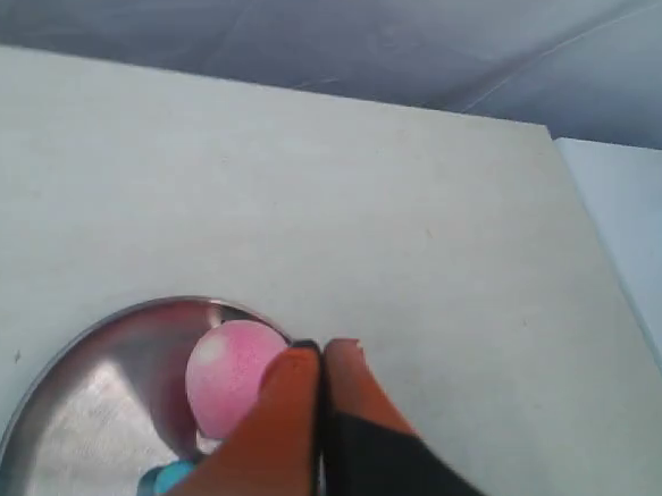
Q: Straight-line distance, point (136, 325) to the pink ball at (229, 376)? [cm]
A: 8.7 centimeters
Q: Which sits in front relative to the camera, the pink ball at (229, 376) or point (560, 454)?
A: the pink ball at (229, 376)
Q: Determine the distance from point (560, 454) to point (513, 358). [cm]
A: 11.6 centimeters
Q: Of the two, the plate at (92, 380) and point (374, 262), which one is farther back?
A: point (374, 262)
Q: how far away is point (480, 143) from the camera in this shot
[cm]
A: 86.9 centimeters
